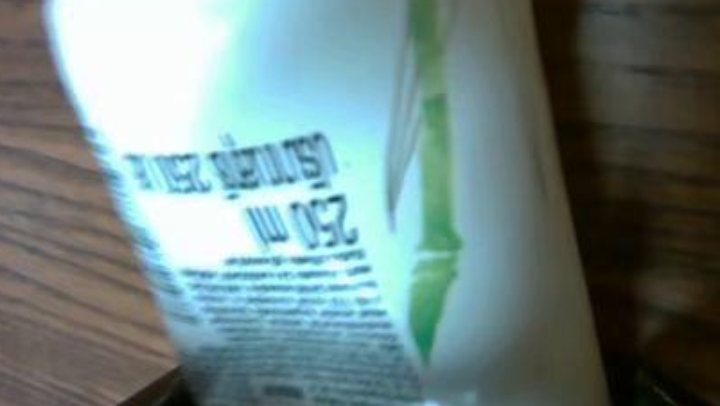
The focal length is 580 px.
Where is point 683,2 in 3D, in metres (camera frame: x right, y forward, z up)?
(0.041, 0.070, 0.026)

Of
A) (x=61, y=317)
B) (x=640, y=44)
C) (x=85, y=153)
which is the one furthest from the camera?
(x=61, y=317)

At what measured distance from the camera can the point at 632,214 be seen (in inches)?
3.26

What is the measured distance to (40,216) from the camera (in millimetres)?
140

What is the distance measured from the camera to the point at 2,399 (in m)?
0.180

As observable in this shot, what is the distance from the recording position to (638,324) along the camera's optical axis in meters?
0.089

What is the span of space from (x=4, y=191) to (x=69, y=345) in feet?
0.139

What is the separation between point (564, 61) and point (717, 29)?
0.76 inches

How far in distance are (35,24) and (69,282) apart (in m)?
0.061

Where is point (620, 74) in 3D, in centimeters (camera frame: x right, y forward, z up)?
(3.6, 7.6, 1.8)

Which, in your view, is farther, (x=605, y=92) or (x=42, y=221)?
(x=42, y=221)

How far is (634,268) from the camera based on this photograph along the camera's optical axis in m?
0.086

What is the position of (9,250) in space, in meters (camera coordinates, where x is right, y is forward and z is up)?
(-0.085, 0.150, -0.011)

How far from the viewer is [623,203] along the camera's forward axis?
8.3 centimetres

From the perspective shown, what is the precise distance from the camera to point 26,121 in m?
0.129

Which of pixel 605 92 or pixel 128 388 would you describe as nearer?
pixel 605 92

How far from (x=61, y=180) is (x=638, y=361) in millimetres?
121

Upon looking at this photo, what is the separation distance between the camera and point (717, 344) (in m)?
0.085

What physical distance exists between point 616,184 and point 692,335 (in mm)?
27

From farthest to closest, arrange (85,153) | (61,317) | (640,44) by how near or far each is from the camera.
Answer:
1. (61,317)
2. (85,153)
3. (640,44)

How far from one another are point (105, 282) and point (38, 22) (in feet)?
0.190

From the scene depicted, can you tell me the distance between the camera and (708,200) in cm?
7.8

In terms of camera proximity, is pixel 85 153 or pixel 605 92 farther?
pixel 85 153
